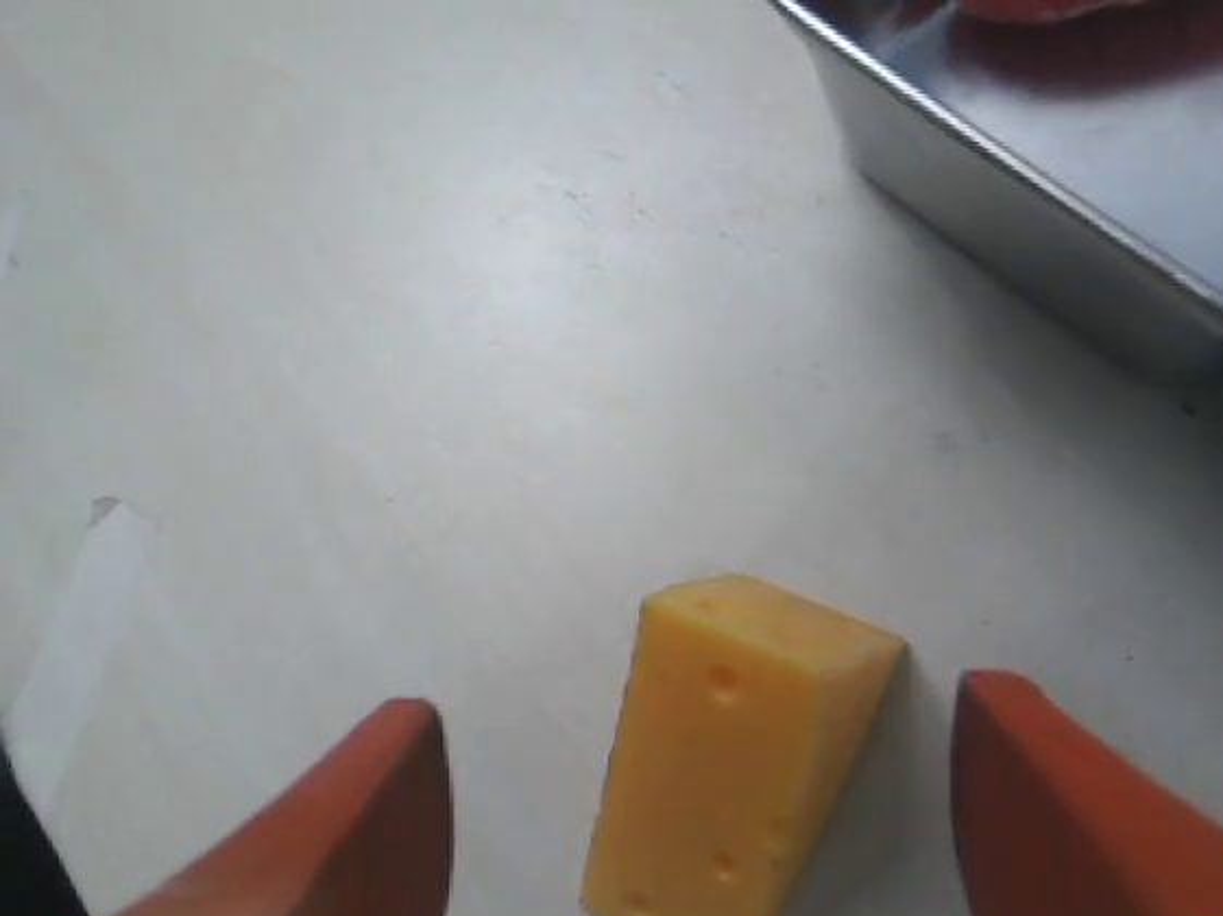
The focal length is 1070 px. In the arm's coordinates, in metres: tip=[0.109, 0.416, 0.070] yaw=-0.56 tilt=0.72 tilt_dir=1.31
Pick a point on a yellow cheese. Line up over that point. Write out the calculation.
Yellow cheese: pixel (731, 808)
Going straight down, the gripper lands at: (766, 794)
Offset right in the picture ≈ -0.006 m
Offset up in the picture ≈ -0.001 m
Picture right, in the arm's axes = (cos(yaw), sin(yaw)) = (cos(-0.56), sin(-0.56)) = (0.847, -0.531)
Picture up, in the arm's axes = (-sin(yaw), cos(yaw)) = (0.531, 0.847)
Move = offset right × picture right + offset up × picture up = -0.006 × (0.847, -0.531) + (-0.001) × (0.531, 0.847) = (-0.006, 0.002) m
New position = tip + move = (0.109, 0.416) + (-0.006, 0.002) = (0.103, 0.418) m
Length of the move = √((-0.006)² + 0.002²) = 0.006 m
Already lined up (within 0.02 m)? 0.006 < 0.02, so yes
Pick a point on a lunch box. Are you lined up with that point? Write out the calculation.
Lunch box: pixel (1047, 208)
Going straight down, the gripper lands at: (766, 794)
Offset right in the picture ≈ 0.045 m
Offset up in the picture ≈ 0.083 m
Picture right, in the arm's axes = (cos(yaw), sin(yaw)) = (cos(-0.56), sin(-0.56)) = (0.847, -0.531)
Picture up, in the arm's axes = (-sin(yaw), cos(yaw)) = (0.531, 0.847)
Move = offset right × picture right + offset up × picture up = 0.045 × (0.847, -0.531) + 0.083 × (0.531, 0.847) = (0.082, 0.046) m
New position = tip + move = (0.109, 0.416) + (0.082, 0.046) = (0.191, 0.462) m
Length of the move = √(0.082² + 0.046²) = 0.094 m
Lined up (within 0.02 m)? 0.094 ≥ 0.02, so no
